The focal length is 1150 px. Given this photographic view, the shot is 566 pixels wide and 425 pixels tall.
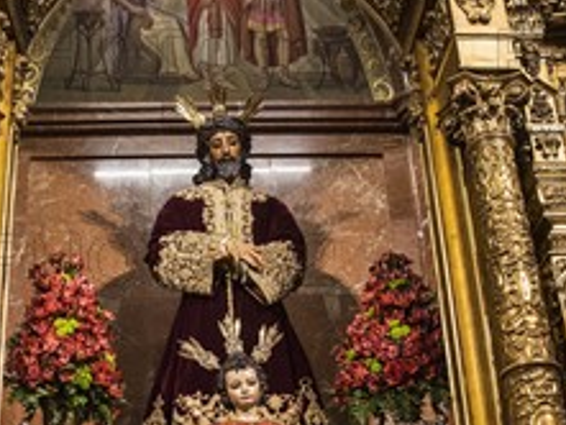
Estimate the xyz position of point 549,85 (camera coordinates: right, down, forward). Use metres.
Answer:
(1.82, -0.86, 8.09)

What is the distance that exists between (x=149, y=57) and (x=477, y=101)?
4562 mm

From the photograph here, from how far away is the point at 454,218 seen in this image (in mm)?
7343

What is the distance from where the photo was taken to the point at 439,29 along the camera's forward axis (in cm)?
798

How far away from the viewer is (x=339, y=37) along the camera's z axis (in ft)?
37.3

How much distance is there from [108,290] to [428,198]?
9.69 ft

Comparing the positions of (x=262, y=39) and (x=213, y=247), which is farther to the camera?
(x=262, y=39)

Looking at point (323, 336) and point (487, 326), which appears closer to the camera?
point (487, 326)

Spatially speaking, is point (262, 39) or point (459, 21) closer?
point (459, 21)

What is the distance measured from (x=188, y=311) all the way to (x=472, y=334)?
2.05 m

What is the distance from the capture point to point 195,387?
24.5 feet

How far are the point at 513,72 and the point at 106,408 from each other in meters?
3.28

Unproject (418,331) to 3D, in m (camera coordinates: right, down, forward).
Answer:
(0.84, 0.74, 7.11)

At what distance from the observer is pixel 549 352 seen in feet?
21.0

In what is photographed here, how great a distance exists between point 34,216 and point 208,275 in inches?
94.4

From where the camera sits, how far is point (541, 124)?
7539 millimetres

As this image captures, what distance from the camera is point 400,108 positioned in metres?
8.84

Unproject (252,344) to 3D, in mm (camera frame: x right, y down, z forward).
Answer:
(-208, 889, 7682)

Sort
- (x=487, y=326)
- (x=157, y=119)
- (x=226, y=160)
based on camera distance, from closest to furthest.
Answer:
(x=487, y=326) < (x=226, y=160) < (x=157, y=119)

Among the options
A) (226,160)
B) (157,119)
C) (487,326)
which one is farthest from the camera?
(157,119)

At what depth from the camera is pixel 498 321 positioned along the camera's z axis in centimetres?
662

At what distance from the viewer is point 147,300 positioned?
9.25 metres

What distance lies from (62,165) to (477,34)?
4.05 metres
